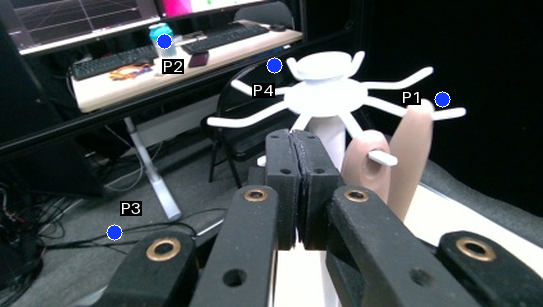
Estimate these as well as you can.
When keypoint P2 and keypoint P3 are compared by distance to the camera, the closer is keypoint P2.
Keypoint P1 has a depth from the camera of 1.25 metres.
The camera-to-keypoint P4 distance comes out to 1.07 metres.
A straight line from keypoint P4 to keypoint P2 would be 0.48 metres long.
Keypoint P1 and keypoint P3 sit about 1.73 metres from each other.
